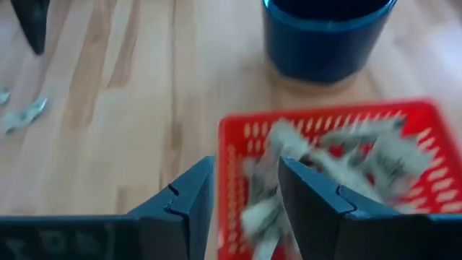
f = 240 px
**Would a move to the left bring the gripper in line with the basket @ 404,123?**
No

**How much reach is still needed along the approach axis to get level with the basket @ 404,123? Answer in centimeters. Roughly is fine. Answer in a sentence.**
The remaining forward travel before the fingers are even with the basket @ 404,123 is 6 cm.

